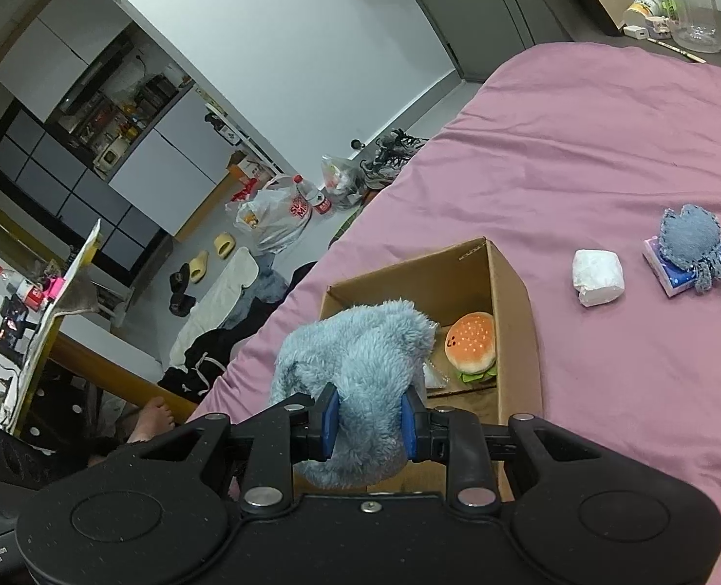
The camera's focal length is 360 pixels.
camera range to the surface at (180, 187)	220 cm
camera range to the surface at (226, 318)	145 cm
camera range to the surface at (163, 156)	204 cm
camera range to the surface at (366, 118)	139 cm
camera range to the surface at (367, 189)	135 cm
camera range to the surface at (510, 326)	22 cm
